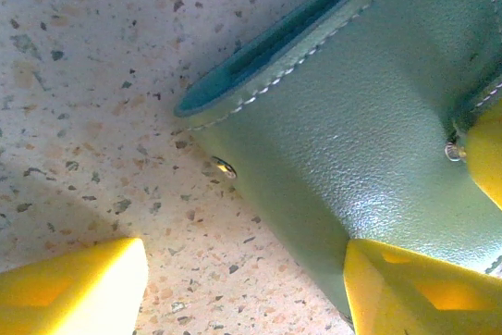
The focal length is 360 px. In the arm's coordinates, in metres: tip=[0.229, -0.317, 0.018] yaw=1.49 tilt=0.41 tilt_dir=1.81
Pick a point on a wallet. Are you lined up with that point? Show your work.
Wallet: pixel (329, 118)
Spot straight below the gripper: (231, 236)
Error right in the image ~ 0.015 m
Error up in the image ~ 0.038 m
Image right, in the arm's axes = (cos(yaw), sin(yaw)) = (cos(1.49), sin(1.49)) = (0.081, 0.997)
Image up, in the arm's axes = (-sin(yaw), cos(yaw)) = (-0.997, 0.081)
Move = error right * image right + error up * image up = 0.015 * (0.081, 0.997) + 0.038 * (-0.997, 0.081) = (-0.037, 0.018) m
Target = tip + move = (0.229, -0.317) + (-0.037, 0.018) = (0.192, -0.299) m
Length of the move = sqrt((-0.037)**2 + 0.018**2) = 0.041 m
Lined up (within 0.02 m)? 0.041 >= 0.02, so no
